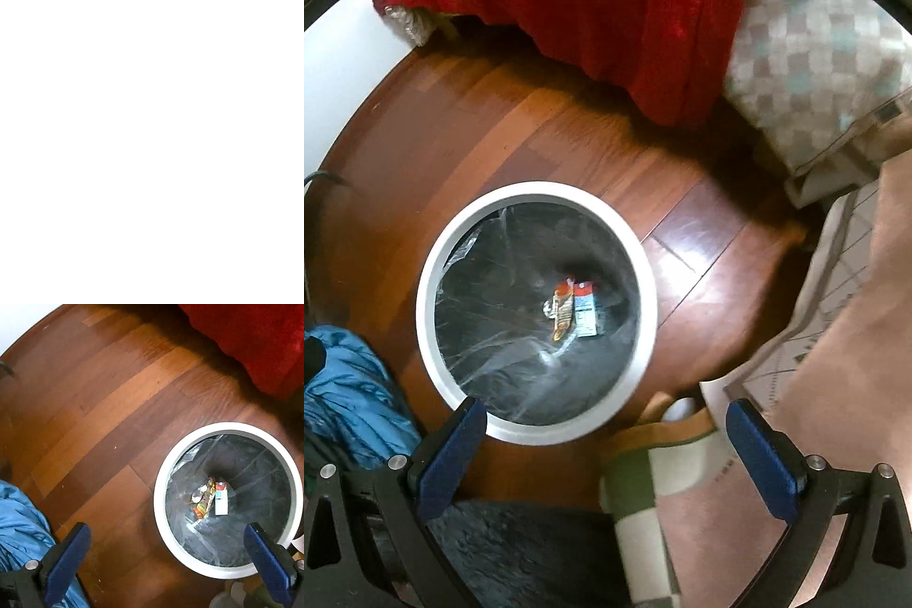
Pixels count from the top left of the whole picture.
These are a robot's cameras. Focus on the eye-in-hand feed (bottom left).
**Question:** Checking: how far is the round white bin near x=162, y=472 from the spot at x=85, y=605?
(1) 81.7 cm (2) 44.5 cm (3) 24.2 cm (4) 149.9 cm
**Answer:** 2

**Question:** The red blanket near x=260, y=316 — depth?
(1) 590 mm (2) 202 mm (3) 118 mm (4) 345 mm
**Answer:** 4

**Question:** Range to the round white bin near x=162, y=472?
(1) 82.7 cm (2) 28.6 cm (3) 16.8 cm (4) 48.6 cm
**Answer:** 2

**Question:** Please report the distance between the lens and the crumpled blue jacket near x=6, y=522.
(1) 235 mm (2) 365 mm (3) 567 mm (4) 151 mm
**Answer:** 2

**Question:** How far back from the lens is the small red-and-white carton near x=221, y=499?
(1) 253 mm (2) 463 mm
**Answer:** 2

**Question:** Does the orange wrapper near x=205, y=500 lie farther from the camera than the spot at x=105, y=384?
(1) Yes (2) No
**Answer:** 2

